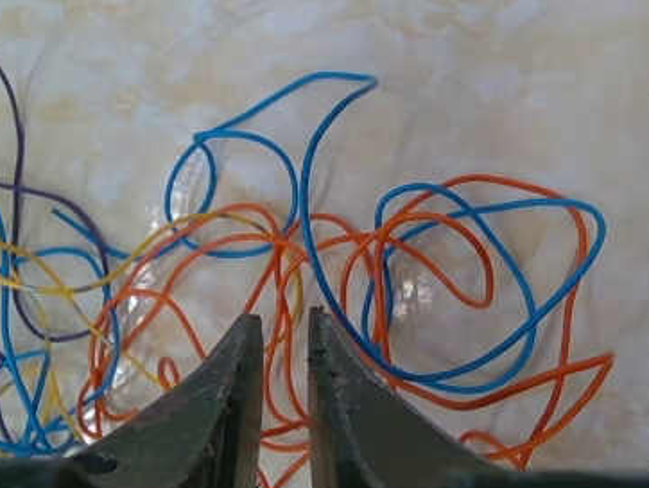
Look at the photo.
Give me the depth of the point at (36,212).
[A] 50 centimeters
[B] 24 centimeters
[B] 24 centimeters
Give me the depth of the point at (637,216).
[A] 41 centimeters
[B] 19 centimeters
[B] 19 centimeters
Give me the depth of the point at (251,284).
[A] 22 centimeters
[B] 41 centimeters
[A] 22 centimeters
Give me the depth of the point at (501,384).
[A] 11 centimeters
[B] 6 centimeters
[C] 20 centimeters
[C] 20 centimeters
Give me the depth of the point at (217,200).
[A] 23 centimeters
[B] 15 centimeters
[A] 23 centimeters
